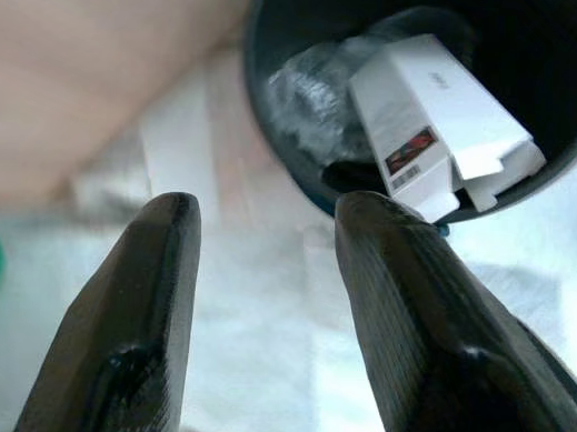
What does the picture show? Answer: Two dark gripper fingers over a pale surface, near a round black container holding a white box and some crumpled clear material.
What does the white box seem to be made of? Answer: Thin cardboard
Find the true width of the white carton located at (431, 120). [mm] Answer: 123 mm
